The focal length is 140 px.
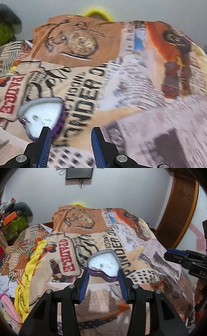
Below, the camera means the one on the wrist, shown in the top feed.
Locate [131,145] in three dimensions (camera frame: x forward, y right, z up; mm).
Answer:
(213, 49, -96)

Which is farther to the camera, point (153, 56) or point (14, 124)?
point (153, 56)

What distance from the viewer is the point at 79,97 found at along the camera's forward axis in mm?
310

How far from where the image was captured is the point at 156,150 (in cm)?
21.7

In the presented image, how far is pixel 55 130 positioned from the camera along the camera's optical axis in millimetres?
234

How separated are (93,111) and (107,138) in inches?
3.36

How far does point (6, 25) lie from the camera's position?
131.1cm

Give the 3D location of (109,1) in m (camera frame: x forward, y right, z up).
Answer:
(1.198, 0.099, 0.770)

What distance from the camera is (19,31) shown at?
1489 mm

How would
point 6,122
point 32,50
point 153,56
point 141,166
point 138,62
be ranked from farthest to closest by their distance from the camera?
point 32,50
point 153,56
point 138,62
point 6,122
point 141,166

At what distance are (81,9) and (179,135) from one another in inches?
54.02

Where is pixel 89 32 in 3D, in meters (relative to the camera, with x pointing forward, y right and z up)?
(0.622, -0.056, 0.233)

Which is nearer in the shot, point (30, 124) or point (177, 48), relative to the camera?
point (30, 124)

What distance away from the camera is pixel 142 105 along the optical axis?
266 millimetres

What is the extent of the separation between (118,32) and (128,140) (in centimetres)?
58.5

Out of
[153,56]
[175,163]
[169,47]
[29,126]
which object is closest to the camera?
[175,163]

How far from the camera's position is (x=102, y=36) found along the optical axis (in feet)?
2.105

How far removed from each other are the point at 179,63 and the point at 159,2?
943mm

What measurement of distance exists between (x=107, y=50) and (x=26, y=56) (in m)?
0.328

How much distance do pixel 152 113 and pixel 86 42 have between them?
42.4 centimetres

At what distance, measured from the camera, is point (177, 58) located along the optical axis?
20.16 inches

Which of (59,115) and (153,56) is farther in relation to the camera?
(153,56)

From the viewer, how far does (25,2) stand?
123.1 centimetres
